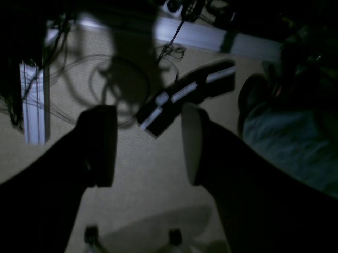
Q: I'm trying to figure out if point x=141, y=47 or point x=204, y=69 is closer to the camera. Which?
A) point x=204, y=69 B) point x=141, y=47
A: B) point x=141, y=47
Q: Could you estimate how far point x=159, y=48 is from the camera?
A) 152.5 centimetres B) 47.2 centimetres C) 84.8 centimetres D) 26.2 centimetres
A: B) 47.2 centimetres
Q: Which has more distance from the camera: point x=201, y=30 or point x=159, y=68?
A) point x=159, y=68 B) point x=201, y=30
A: A) point x=159, y=68
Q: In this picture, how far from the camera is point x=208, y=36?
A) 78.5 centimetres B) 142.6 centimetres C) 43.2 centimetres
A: C) 43.2 centimetres
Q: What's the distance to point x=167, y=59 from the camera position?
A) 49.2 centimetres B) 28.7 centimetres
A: A) 49.2 centimetres
